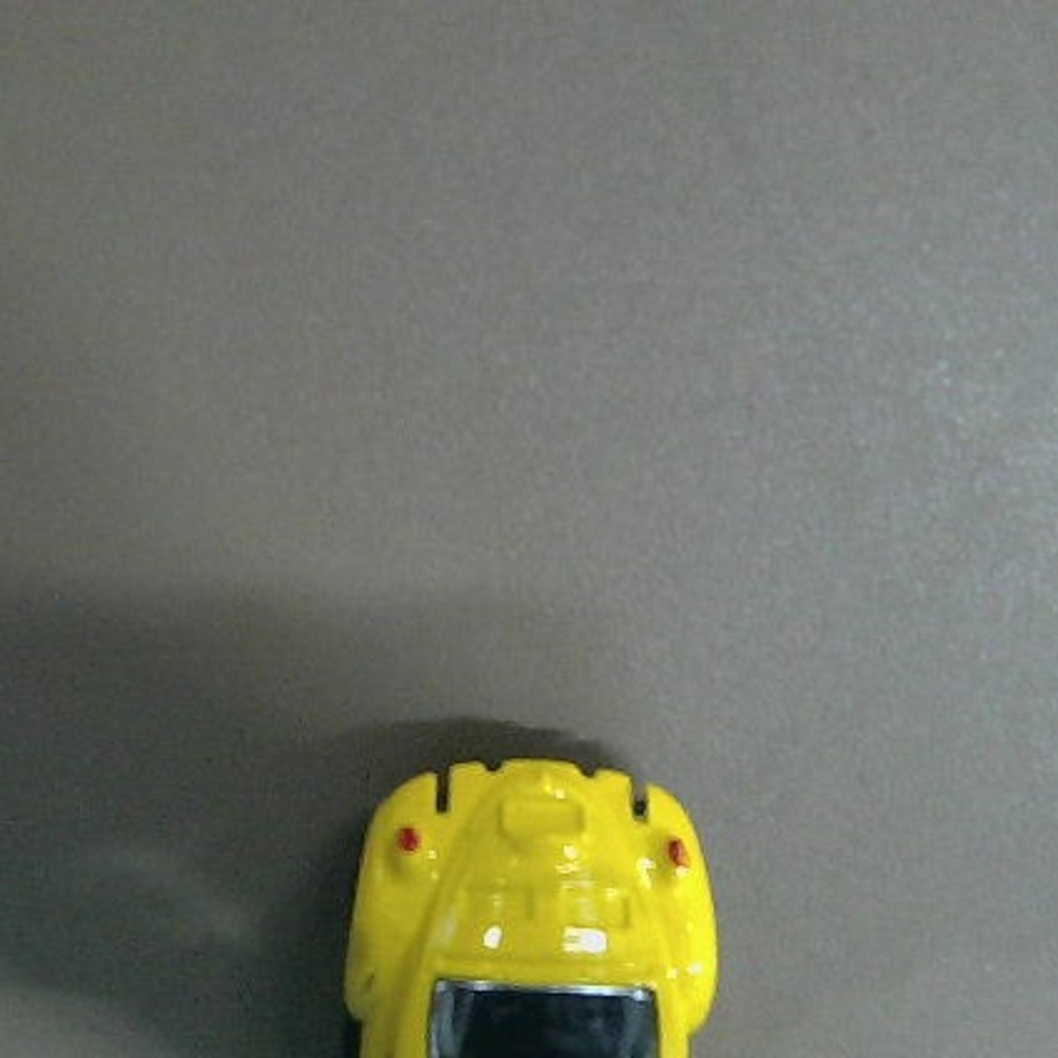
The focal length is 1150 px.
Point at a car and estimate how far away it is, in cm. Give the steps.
Position in the image: (532, 946)
Edge pixels: (345, 978), (714, 978)
Size in the image = 714 − 345 = 369 px
Physical size ≈ 4.3 cm
Distance from the camera = focal length × physical size / size in the image = 1150 × 4.3 / 369 = 13.4 cm
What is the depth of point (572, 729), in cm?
15.3
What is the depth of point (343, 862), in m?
0.161
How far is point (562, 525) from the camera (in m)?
0.143
